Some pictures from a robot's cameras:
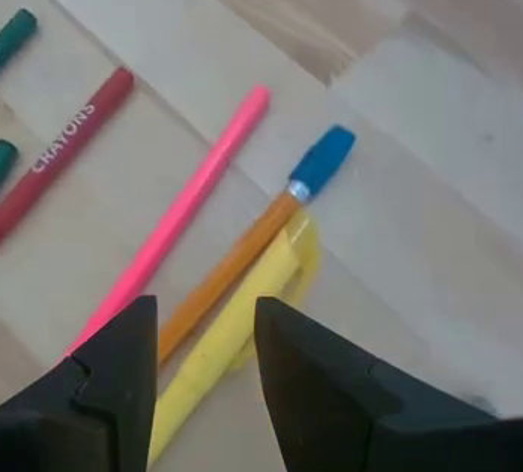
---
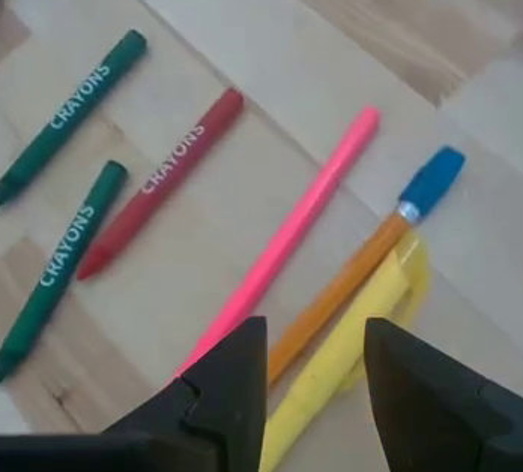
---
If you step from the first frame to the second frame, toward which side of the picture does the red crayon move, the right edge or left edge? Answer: Right edge.
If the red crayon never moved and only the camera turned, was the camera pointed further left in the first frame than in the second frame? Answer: No.
